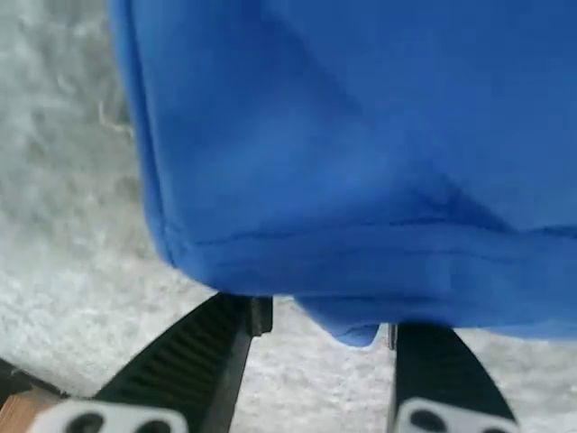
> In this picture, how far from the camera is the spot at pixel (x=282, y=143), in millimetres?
roughly 77 millimetres
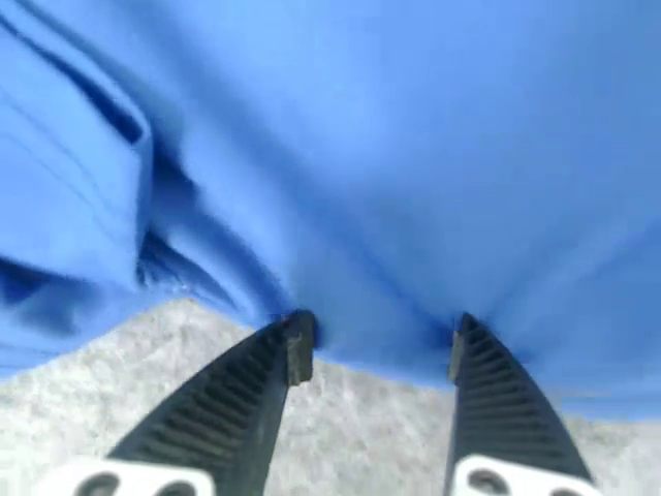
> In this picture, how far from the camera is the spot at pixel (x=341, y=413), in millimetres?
roughly 147 millimetres
